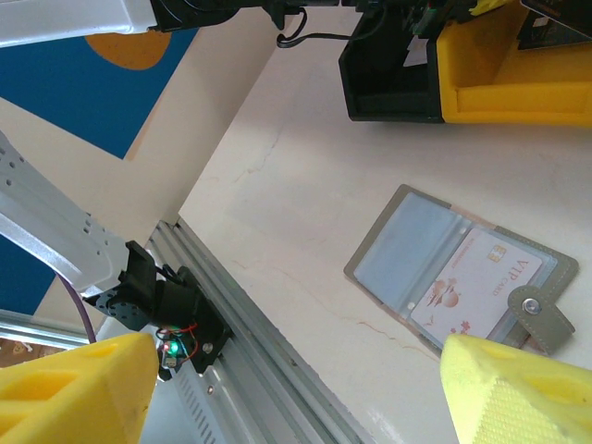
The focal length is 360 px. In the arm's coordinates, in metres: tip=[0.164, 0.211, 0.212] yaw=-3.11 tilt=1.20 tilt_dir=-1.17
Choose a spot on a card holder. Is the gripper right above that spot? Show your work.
Card holder: pixel (407, 244)
Spot straight below the gripper: (526, 417)
Offset right in the picture: about -0.051 m
Offset up in the picture: about 0.138 m
Picture right, in the arm's axes = (cos(yaw), sin(yaw)) = (cos(-3.11), sin(-3.11)) = (-1.000, -0.032)
Picture up, in the arm's axes = (-sin(yaw), cos(yaw)) = (0.032, -1.000)
Move = offset right * picture right + offset up * picture up = -0.051 * (-1.000, -0.032) + 0.138 * (0.032, -1.000) = (0.055, -0.136) m
New position = tip + move = (0.164, 0.211) + (0.055, -0.136) = (0.219, 0.075) m
Distance to move = sqrt(0.055^2 + (-0.136)^2) = 0.147 m
Lined up (within 0.02 m)? 0.147 >= 0.02, so no
